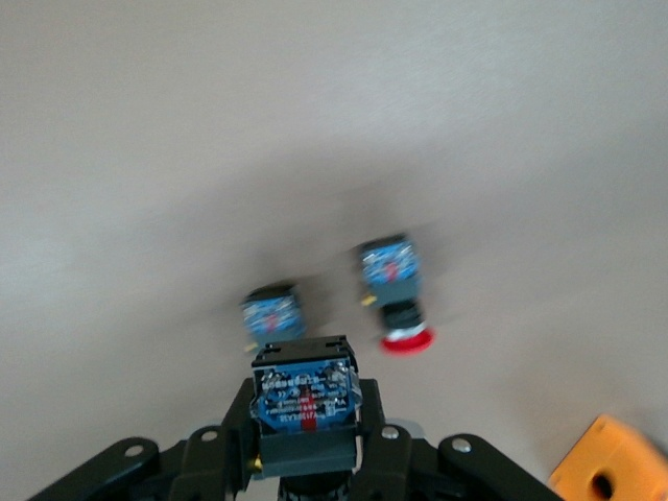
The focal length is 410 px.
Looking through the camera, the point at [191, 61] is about 263 mm away.
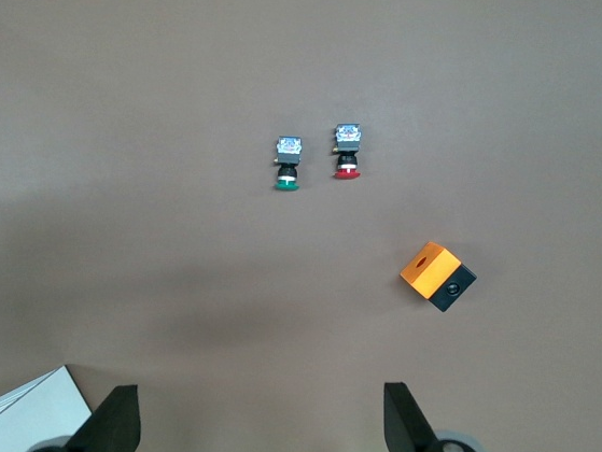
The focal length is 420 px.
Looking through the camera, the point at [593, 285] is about 679 mm away.
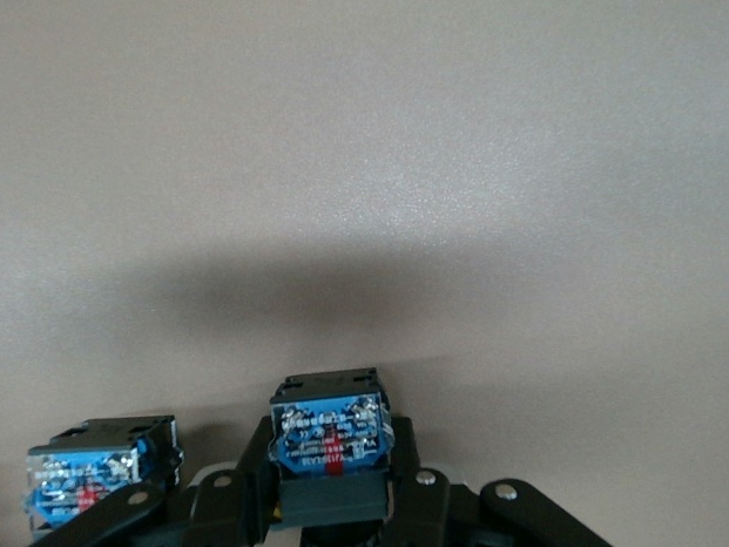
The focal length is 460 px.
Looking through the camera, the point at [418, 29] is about 158 mm away.
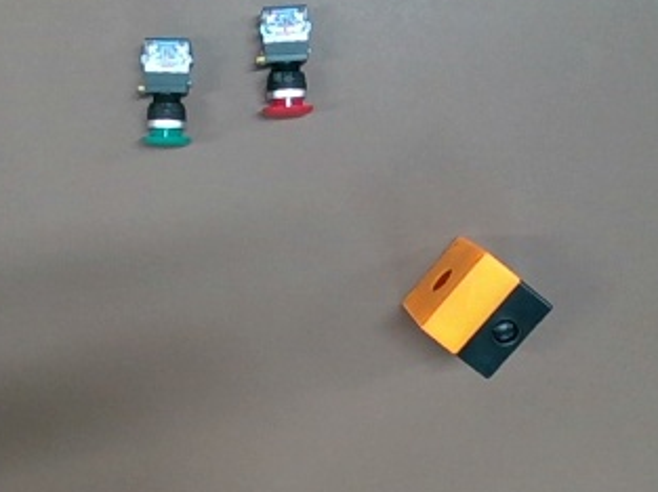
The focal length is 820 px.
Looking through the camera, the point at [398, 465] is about 703 mm away.
